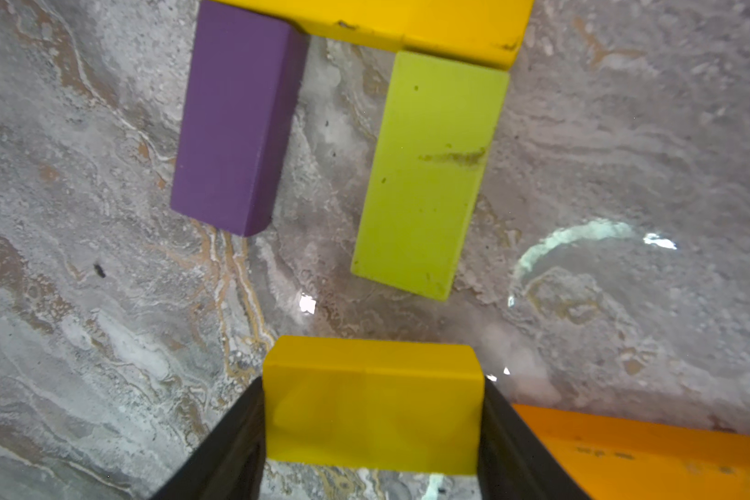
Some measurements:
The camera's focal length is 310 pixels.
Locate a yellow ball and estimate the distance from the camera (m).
I can't tell, because I don't see any yellow ball.
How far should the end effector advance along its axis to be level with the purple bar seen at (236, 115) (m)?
0.032 m
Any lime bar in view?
Yes
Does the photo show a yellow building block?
Yes
